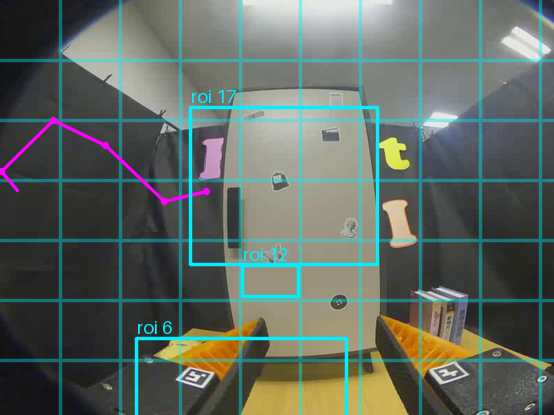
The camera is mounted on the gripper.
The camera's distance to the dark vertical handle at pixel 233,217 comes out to 50cm.
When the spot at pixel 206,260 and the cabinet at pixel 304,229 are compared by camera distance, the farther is the spot at pixel 206,260.
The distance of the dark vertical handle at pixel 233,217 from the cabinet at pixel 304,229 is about 16cm.
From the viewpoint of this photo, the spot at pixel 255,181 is 52cm away.
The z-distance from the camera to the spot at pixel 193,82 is 228cm.
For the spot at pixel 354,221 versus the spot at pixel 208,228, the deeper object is the spot at pixel 208,228.
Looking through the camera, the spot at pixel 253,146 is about 54cm away.
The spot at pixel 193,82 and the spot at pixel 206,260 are 243cm apart.
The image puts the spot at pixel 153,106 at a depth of 163cm.
